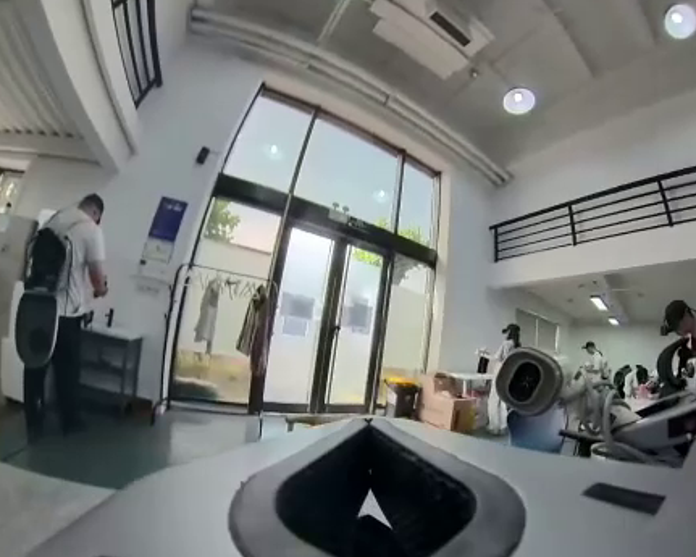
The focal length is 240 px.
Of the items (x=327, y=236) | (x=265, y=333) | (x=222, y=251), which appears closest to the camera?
(x=265, y=333)

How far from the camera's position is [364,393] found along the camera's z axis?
311.9 centimetres

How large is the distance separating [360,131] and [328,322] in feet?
10.187

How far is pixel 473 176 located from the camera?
442.8cm

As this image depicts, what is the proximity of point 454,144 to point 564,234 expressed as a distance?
8.076 feet

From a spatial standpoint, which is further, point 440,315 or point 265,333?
point 440,315

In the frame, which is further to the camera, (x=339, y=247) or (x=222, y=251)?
(x=339, y=247)

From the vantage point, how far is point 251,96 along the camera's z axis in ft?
9.074

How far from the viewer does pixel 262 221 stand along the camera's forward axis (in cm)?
289.5

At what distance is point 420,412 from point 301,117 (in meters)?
4.619

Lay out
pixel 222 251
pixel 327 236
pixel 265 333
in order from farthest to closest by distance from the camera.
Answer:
pixel 327 236, pixel 222 251, pixel 265 333

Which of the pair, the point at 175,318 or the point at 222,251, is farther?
the point at 222,251

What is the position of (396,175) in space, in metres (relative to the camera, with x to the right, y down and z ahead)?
(0.802, -1.774, 3.958)

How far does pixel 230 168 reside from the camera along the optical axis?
278.9cm

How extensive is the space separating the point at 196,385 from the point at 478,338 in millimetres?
4222

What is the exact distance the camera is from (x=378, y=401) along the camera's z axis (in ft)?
10.373

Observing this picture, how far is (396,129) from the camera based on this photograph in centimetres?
370.1

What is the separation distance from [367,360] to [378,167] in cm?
304.9

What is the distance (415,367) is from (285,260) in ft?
8.237

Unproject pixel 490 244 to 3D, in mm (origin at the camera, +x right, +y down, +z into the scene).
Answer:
(2746, -705, 4279)

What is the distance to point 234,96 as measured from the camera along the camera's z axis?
2653mm

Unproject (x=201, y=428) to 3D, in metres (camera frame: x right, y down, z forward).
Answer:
(-1.371, 1.336, 1.812)

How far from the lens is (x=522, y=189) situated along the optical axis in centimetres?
394.4
